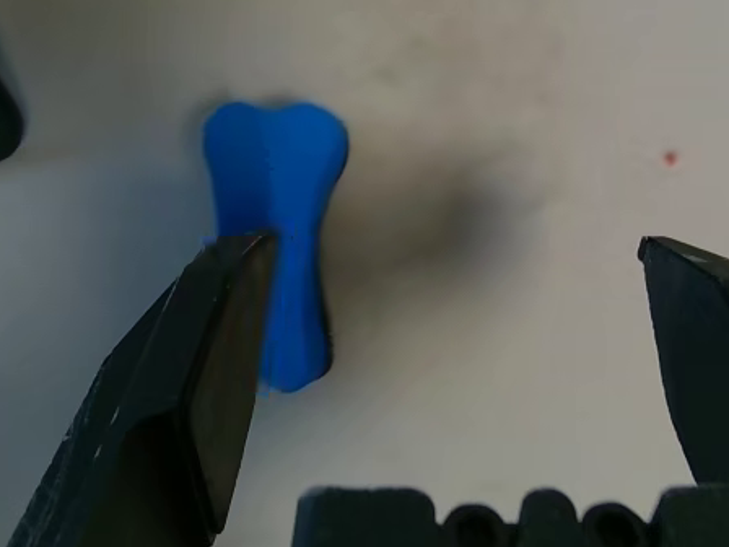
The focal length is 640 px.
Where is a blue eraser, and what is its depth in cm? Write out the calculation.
Location: (274, 157)
Edge pixels: (275, 108), (275, 388)
Size in the image = 388 - 108 = 280 px
Physical size ≈ 6.5 cm
Distance = focal length * physical size / size in the image = 640 * 6.5 / 280 = 14.9 cm
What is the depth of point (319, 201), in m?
0.150
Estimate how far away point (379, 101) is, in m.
0.162
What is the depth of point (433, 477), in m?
0.160
